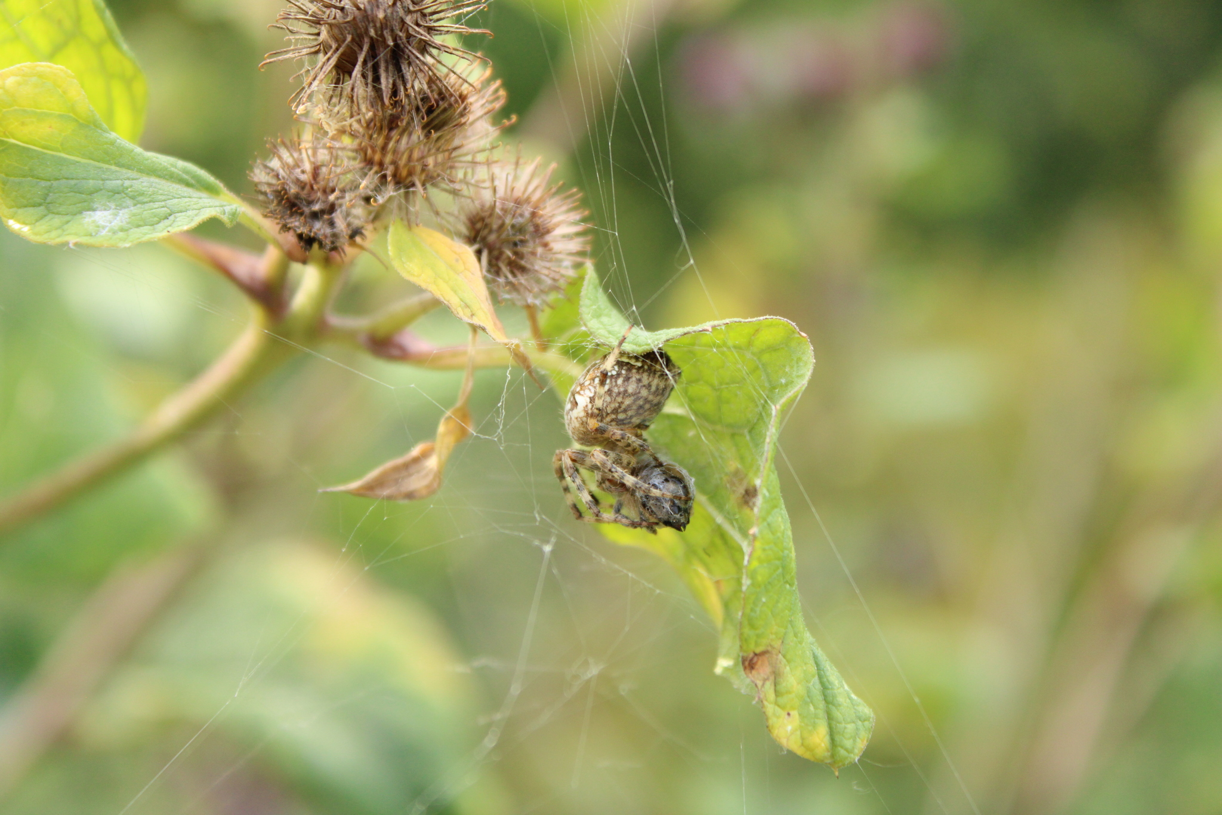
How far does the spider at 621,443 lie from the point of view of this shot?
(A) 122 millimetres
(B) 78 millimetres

(A)

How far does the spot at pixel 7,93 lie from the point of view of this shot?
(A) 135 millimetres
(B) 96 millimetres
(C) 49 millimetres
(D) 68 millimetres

(B)

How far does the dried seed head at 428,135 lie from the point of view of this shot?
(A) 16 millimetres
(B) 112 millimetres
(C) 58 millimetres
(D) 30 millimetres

(B)

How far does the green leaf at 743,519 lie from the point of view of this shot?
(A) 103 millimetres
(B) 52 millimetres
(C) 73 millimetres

(A)

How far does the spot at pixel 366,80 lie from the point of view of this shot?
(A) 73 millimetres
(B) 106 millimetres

(B)

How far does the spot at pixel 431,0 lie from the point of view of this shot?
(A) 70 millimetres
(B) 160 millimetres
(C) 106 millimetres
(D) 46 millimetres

(C)

